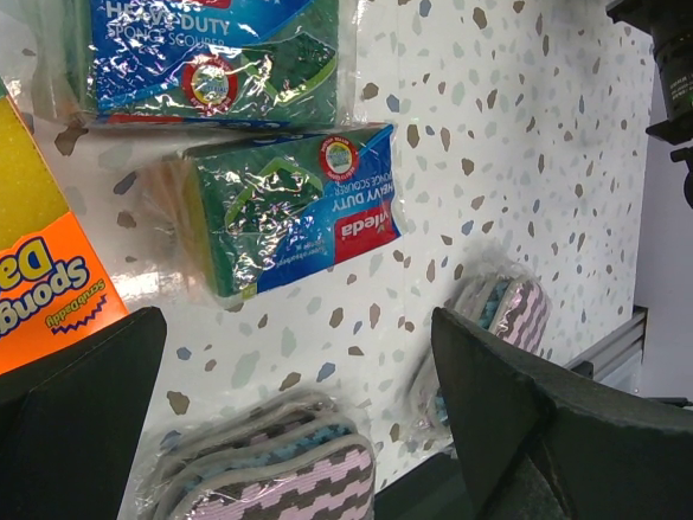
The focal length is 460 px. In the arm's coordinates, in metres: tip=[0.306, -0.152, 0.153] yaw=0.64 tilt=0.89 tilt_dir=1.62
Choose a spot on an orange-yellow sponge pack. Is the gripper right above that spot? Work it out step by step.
Orange-yellow sponge pack: at (23, 283)
Spot straight below the gripper: (194, 268)
Offset right in the image: about -0.071 m
Offset up in the image: about 0.005 m, after correcting for the viewing angle (in raw pixels, the point is below the landing spot)
Image right, in the arm's axes = (cos(yaw), sin(yaw)) = (cos(0.64), sin(0.64)) = (0.802, 0.597)
Image up, in the arm's axes = (-sin(yaw), cos(yaw)) = (-0.597, 0.802)
Move = offset right * image right + offset up * image up = -0.071 * (0.802, 0.597) + 0.005 * (-0.597, 0.802) = (-0.060, -0.038) m
New position = tip + move = (0.306, -0.152) + (-0.060, -0.038) = (0.246, -0.190) m
Distance to move = sqrt((-0.060)^2 + (-0.038)^2) = 0.071 m
Lined up (within 0.02 m)? 0.071 >= 0.02, so no
